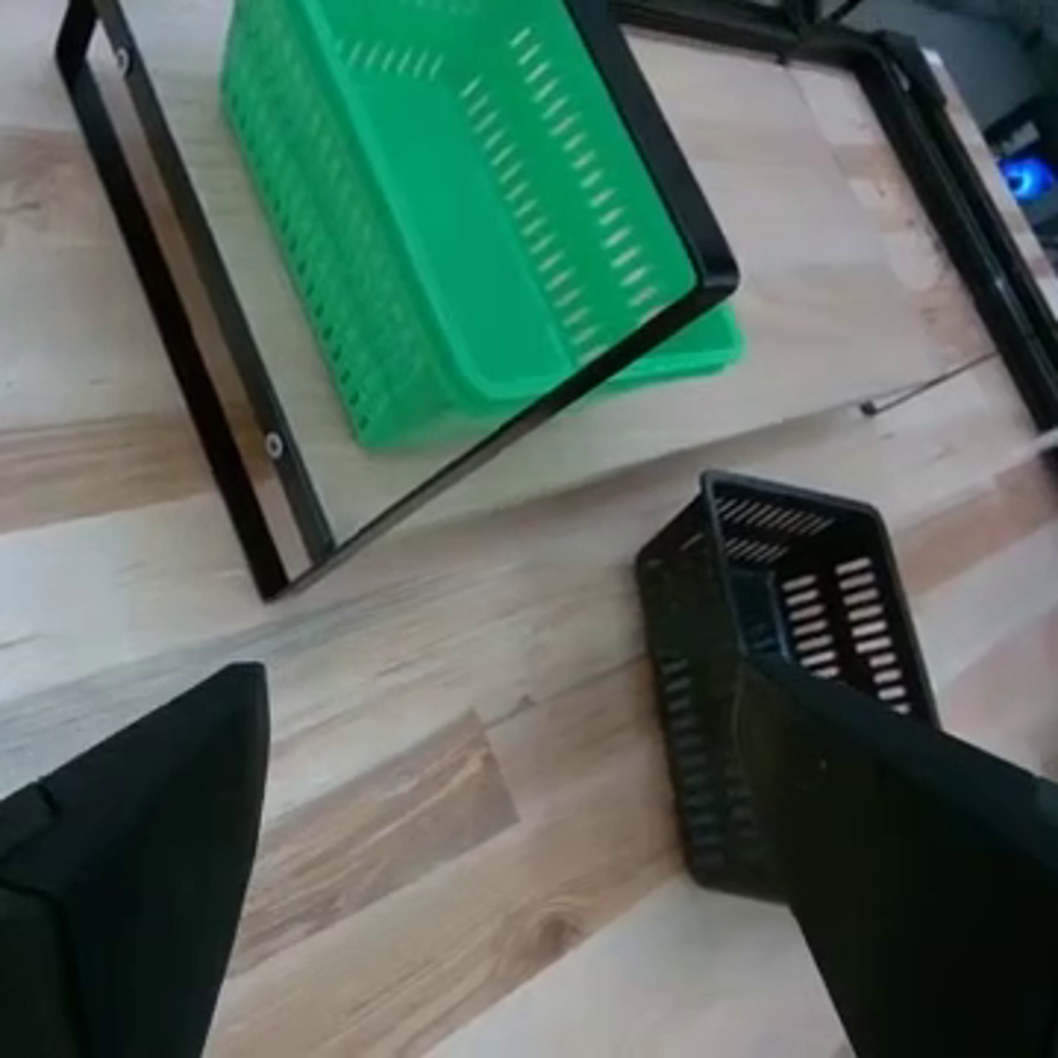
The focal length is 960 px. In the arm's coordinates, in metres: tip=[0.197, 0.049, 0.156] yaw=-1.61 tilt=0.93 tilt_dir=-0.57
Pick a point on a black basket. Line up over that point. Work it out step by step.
Black basket: at (768, 577)
Where the gripper would land: (77, 840)
Gap right in the image ~ 0.289 m
Gap up in the image ~ 0.129 m
Image right, in the arm's axes = (cos(yaw), sin(yaw)) = (cos(-1.61), sin(-1.61)) = (-0.039, -0.999)
Image up, in the arm's axes = (-sin(yaw), cos(yaw)) = (0.999, -0.039)
Move = gap right * image right + gap up * image up = 0.289 * (-0.039, -0.999) + 0.129 * (0.999, -0.039) = (0.118, -0.294) m
Goal = tip + move = (0.197, 0.049) + (0.118, -0.294) = (0.315, -0.245) m
Length of the move = sqrt(0.118**2 + (-0.294)**2) = 0.317 m
Lined up already (within 0.02 m)? 0.317 >= 0.02, so no
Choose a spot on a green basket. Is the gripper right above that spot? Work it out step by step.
Green basket: at (454, 186)
Where the gripper would land: (77, 840)
Gap right in the image ~ 0.082 m
Gap up in the image ~ 0.212 m
Image right, in the arm's axes = (cos(yaw), sin(yaw)) = (cos(-1.61), sin(-1.61)) = (-0.039, -0.999)
Image up, in the arm's axes = (-sin(yaw), cos(yaw)) = (0.999, -0.039)
Move = gap right * image right + gap up * image up = 0.082 * (-0.039, -0.999) + 0.212 * (0.999, -0.039) = (0.209, -0.090) m
Goal = tip + move = (0.197, 0.049) + (0.209, -0.090) = (0.406, -0.041) m
Length of the move = sqrt(0.209**2 + (-0.090)**2) = 0.228 m
Lined up (within 0.02 m)? 0.228 >= 0.02, so no
